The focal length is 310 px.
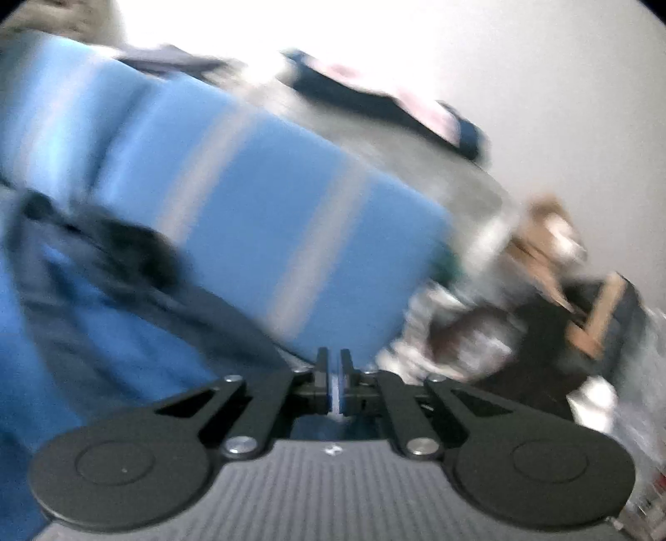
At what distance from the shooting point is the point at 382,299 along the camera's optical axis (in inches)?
18.67

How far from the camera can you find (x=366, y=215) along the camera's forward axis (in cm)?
45.5

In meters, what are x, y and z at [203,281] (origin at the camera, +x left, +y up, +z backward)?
(0.191, -0.003, -0.438)

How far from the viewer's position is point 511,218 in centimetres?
59.0

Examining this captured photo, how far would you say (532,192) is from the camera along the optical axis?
0.72 metres

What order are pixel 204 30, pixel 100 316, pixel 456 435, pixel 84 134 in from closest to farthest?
pixel 456 435 → pixel 100 316 → pixel 84 134 → pixel 204 30

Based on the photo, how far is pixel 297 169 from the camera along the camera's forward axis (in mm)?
436

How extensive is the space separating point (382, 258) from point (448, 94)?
1.710ft

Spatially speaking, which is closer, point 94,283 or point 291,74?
point 94,283

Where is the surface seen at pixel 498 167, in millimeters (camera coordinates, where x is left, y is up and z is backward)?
(-449, 301, -702)

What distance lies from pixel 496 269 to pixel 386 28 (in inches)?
25.44

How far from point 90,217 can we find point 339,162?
386 mm

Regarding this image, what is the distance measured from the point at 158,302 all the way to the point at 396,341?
1.217 feet

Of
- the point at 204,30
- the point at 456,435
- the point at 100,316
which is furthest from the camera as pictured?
the point at 204,30

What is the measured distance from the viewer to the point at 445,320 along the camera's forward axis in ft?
1.49

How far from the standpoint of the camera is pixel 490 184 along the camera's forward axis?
57.2 centimetres

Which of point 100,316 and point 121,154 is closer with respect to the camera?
point 100,316

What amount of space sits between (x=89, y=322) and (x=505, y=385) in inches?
22.27

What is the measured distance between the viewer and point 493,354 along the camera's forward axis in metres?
0.42

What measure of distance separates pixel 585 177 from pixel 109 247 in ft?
3.92

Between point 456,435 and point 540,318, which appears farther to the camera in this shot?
point 540,318

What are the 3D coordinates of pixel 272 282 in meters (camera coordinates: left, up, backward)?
(0.085, -0.004, -0.448)

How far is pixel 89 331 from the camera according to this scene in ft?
0.96
